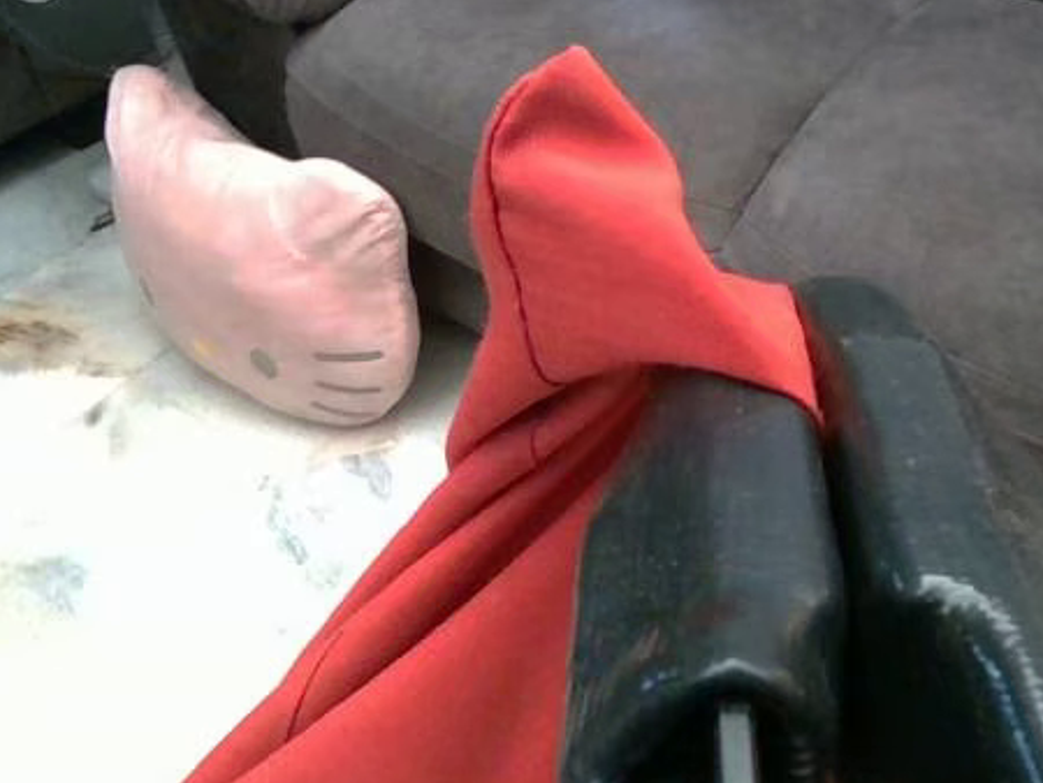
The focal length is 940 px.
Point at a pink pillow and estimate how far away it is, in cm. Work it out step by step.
Position in the image: (265, 258)
Edges: (115, 189), (419, 342)
Size in the image = √((419 - 115)² + (342 - 189)²) = 340 px
Real size ≈ 37.5 cm
Distance from the camera = focal length · real size / size in the image = 940 · 37.5 / 340 = 103.7 cm
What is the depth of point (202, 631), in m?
0.94
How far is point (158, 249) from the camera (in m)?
1.03
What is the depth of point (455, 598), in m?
0.10
